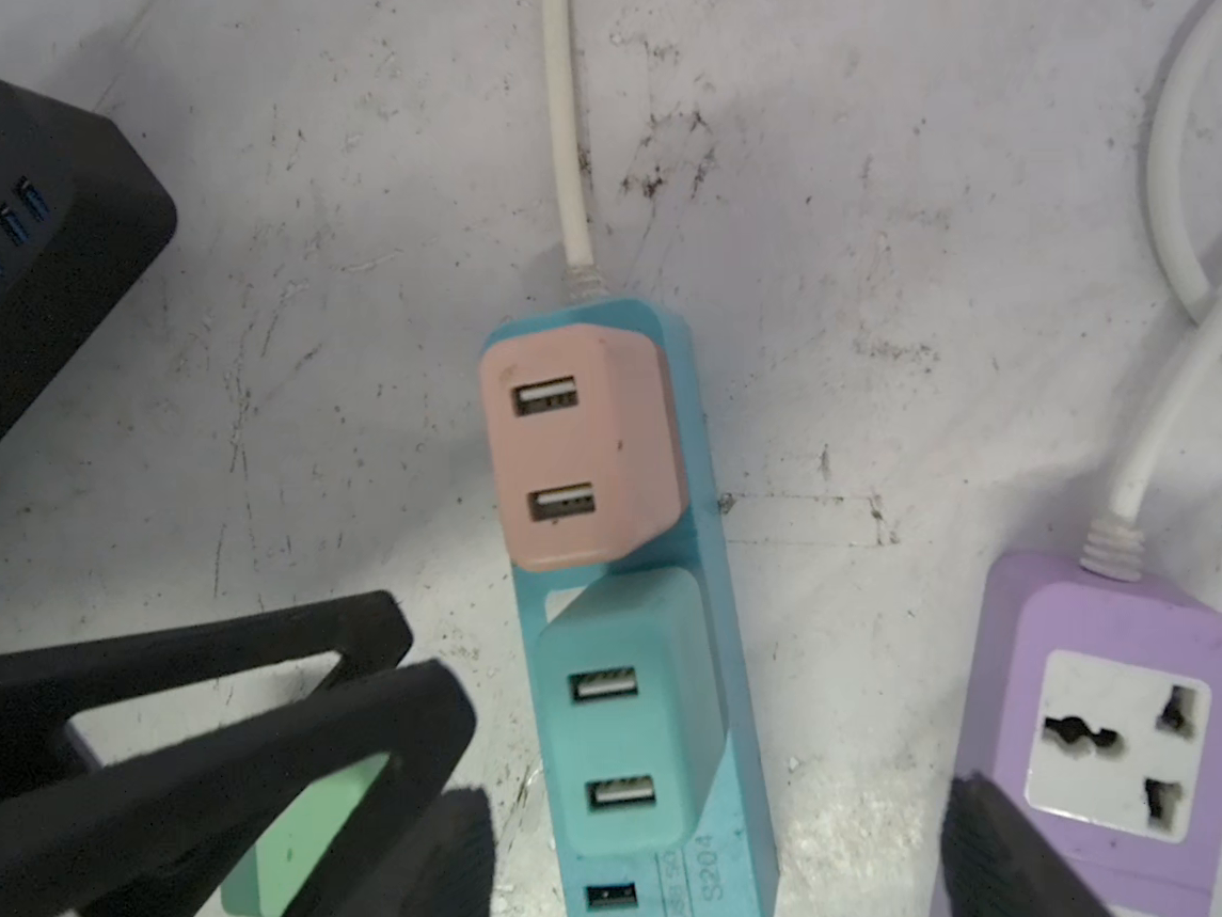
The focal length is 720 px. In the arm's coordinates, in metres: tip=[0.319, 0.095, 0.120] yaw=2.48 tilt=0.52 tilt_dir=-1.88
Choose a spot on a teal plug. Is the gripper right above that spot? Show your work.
Teal plug: pixel (627, 699)
Going straight down, the gripper lands at: (776, 609)
Offset right in the image ≈ -0.020 m
Offset up in the image ≈ 0.002 m
Image right, in the arm's axes = (cos(yaw), sin(yaw)) = (cos(2.48), sin(2.48)) = (-0.789, 0.614)
Image up, in the arm's axes = (-sin(yaw), cos(yaw)) = (-0.614, -0.789)
Move = offset right * image right + offset up * image up = -0.020 * (-0.789, 0.614) + 0.002 * (-0.614, -0.789) = (0.015, -0.014) m
Target = tip + move = (0.319, 0.095) + (0.015, -0.014) = (0.334, 0.081) m
Length of the move = sqrt(0.015^2 + (-0.014)^2) = 0.021 m
Lined up (within 0.02 m)? 0.021 >= 0.02, so no
